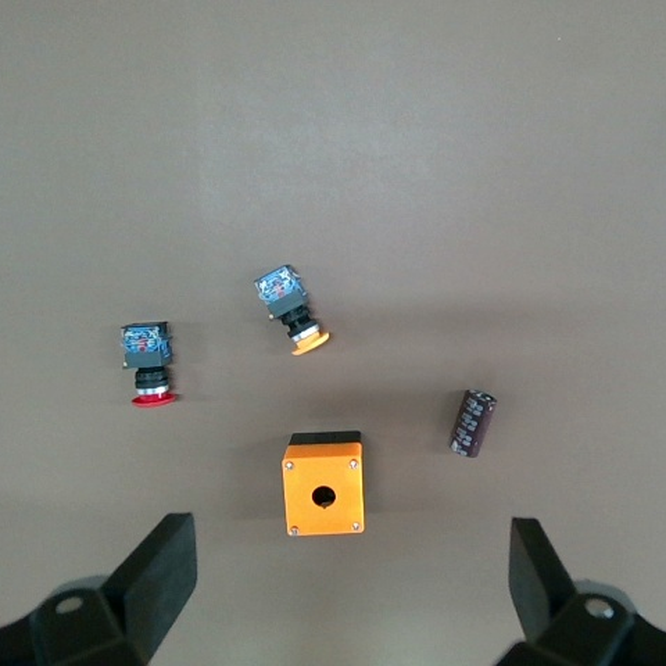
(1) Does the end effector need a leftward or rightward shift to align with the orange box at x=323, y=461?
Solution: Left
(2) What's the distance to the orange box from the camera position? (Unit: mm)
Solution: 489 millimetres
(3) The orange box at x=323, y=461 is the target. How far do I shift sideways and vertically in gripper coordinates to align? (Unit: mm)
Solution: 49 millimetres left and 92 millimetres down
